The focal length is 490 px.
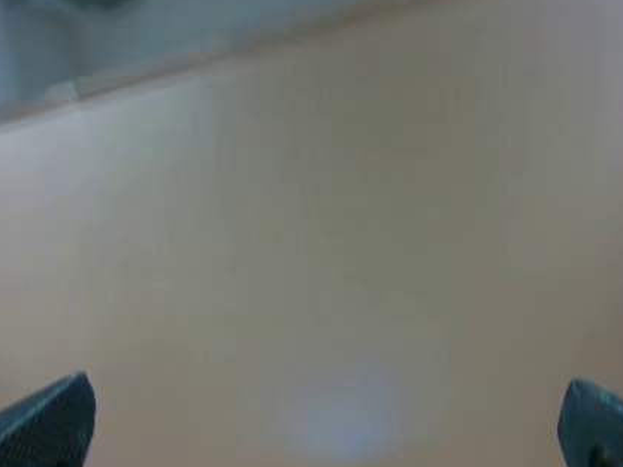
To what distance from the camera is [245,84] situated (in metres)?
0.701

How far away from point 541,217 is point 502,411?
0.266 metres

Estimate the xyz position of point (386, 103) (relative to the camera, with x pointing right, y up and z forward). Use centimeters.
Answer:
(10.1, 17.5, 64.5)

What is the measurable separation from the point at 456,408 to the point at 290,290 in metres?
0.284

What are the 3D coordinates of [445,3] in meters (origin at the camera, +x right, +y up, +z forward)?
(0.173, 0.296, 0.609)

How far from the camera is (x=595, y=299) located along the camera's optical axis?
23.56 inches

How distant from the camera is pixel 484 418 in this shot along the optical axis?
655mm

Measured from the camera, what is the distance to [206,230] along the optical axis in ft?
2.447

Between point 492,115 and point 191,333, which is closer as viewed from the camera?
point 492,115

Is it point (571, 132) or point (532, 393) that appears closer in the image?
point (571, 132)

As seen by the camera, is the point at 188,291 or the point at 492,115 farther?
the point at 188,291

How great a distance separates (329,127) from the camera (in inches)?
26.44

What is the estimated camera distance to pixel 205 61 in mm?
718

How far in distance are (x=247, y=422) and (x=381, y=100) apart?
0.526 m

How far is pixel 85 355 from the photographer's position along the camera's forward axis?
83.9 cm

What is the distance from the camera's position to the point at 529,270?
61.7 cm

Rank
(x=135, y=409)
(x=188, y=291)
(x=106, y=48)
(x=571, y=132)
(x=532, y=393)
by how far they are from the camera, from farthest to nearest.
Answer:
1. (x=106, y=48)
2. (x=135, y=409)
3. (x=188, y=291)
4. (x=532, y=393)
5. (x=571, y=132)

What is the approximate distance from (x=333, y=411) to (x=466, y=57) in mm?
527

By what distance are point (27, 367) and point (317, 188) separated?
62.8 cm

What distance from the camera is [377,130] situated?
25.71 inches

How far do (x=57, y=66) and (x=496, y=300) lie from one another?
2.493m

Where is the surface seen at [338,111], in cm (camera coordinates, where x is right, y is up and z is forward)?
(3.8, 16.9, 66.6)

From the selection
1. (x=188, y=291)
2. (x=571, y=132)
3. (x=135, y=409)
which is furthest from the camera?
(x=135, y=409)
